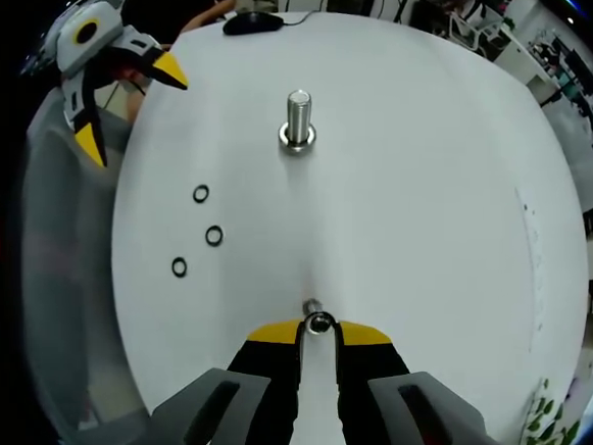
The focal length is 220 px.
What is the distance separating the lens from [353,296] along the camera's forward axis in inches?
6.93

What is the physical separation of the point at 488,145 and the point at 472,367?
325 mm

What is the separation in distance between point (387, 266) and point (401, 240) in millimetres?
30

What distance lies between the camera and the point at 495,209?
0.198m

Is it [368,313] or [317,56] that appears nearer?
[368,313]

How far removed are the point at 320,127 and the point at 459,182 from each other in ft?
0.590

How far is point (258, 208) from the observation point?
19.4 centimetres

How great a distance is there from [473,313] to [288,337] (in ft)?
0.744

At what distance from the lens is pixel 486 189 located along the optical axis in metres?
0.205

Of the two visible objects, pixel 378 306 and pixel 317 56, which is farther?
pixel 317 56

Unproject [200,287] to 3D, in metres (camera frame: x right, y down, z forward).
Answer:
(-0.088, 0.058, 0.177)

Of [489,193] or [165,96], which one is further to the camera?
[165,96]

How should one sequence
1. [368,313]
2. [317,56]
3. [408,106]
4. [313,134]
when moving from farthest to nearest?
1. [317,56]
2. [408,106]
3. [313,134]
4. [368,313]

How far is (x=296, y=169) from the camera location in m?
0.204

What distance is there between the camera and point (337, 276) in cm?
18.0

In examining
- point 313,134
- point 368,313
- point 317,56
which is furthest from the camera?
point 317,56

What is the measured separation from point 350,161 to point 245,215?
0.115 metres

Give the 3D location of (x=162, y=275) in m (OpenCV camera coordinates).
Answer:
(-0.132, 0.050, 0.178)

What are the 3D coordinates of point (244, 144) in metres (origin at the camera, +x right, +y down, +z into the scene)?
(-0.055, -0.081, 0.211)

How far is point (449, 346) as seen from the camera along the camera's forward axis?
160mm

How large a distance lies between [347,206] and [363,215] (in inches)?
0.69

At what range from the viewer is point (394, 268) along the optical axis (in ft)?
0.597

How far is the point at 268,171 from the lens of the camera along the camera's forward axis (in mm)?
203
